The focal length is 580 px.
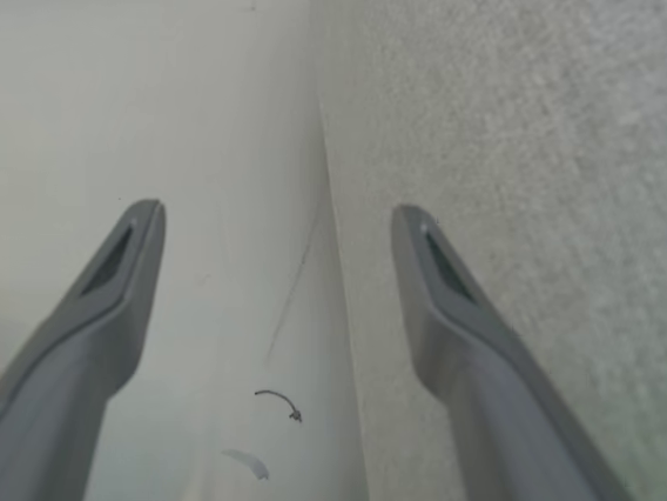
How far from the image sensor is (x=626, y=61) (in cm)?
9.6

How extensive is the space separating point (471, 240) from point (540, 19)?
0.05 m

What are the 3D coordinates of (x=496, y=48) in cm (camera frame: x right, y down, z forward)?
(3.4, -4.3, 12.2)

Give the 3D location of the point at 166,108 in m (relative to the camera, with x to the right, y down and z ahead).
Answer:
(-0.148, -0.124, 0.485)

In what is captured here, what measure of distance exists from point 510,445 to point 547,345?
0.04 metres

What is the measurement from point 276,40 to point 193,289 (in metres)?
0.27

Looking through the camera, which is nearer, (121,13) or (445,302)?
(445,302)

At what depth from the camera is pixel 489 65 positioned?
0.405ft

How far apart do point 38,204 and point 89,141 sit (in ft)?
0.23

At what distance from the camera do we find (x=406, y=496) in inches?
7.32

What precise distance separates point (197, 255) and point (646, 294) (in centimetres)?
36.4

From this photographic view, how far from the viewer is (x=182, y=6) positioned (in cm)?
54.9

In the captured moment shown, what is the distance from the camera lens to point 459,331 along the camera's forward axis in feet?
0.26

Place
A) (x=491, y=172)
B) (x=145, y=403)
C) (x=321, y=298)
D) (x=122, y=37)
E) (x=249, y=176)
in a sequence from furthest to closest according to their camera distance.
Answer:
(x=122, y=37)
(x=249, y=176)
(x=321, y=298)
(x=145, y=403)
(x=491, y=172)

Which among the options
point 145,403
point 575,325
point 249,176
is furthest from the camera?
point 249,176

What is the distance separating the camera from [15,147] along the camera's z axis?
1.493 feet

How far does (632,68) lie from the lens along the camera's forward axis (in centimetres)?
9.5

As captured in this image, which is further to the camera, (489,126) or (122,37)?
(122,37)

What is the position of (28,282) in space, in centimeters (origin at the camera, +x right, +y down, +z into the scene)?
(-22.1, 2.4, 40.2)

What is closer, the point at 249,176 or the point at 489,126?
the point at 489,126

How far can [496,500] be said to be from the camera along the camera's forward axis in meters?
0.07

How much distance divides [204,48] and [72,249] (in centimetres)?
23.1

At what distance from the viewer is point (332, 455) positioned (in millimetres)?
365
